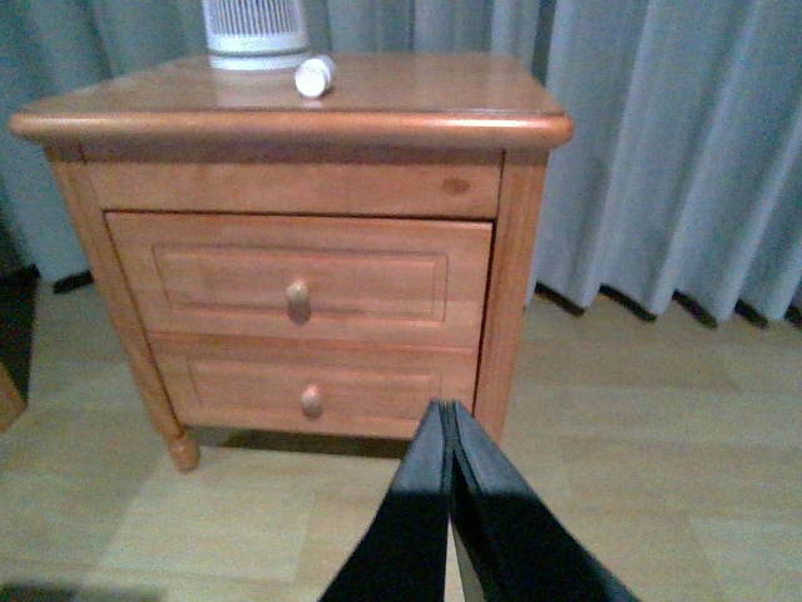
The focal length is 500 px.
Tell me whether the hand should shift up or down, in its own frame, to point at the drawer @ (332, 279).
down
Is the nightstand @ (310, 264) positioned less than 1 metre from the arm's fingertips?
yep
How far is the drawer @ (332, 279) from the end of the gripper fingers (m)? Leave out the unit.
0.42
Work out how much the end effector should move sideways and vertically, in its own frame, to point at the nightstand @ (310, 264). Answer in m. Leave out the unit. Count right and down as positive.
(-0.10, 0.15)
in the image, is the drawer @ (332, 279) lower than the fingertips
nope
